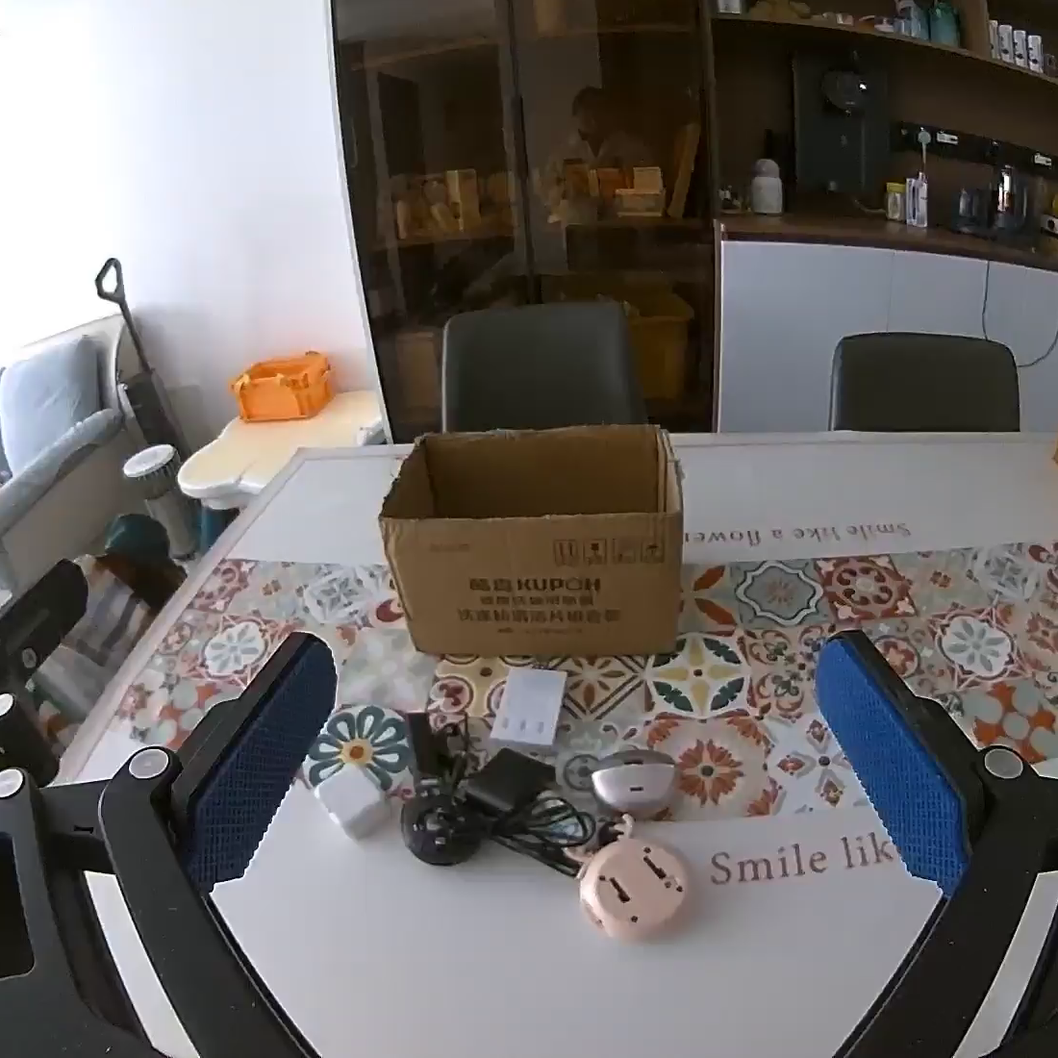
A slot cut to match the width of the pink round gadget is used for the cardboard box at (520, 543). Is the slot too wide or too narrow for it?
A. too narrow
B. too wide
A.
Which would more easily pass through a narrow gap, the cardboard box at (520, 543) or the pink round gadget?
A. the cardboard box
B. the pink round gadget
B.
